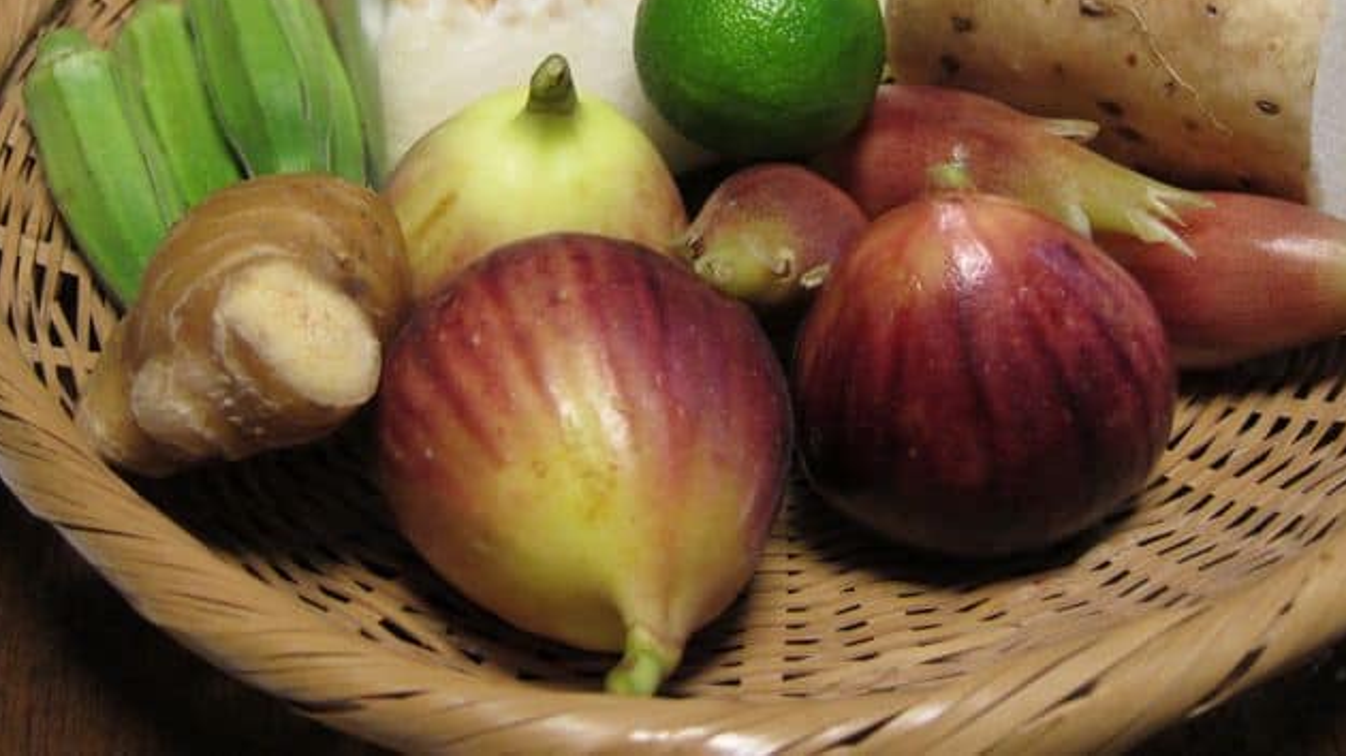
Teleop here, how wide is the ginger root so I can set the jaws? Roughly is fine. 4 cm
How much is the width of the fresh fig located at (586,443)? Roughly is fine. 6 cm
What's the z-distance of the green lime from the camera? Roughly is fine. 43 cm
